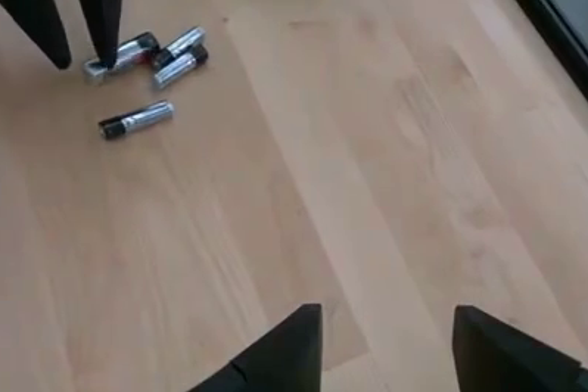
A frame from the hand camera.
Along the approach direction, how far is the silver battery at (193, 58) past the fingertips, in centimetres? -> 23.7
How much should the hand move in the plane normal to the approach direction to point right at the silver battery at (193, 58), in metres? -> 0.111 left, then 0.058 up
